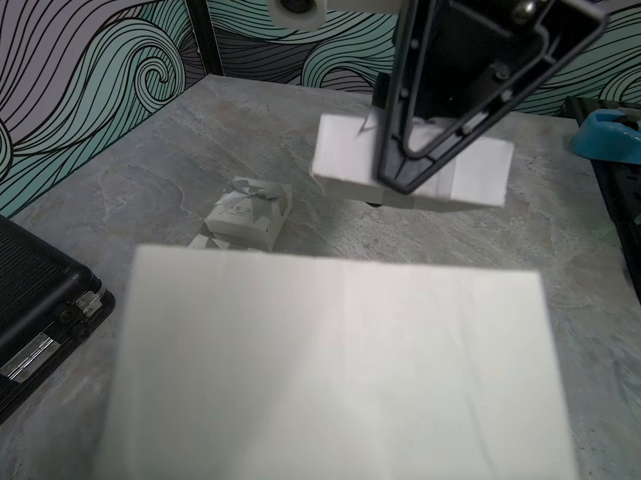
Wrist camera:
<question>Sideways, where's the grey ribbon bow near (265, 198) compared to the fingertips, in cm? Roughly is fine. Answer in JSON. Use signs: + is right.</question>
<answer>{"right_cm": -5}</answer>
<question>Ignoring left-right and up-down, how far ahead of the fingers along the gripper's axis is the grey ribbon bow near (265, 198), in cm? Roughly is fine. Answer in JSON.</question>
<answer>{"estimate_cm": 25}</answer>
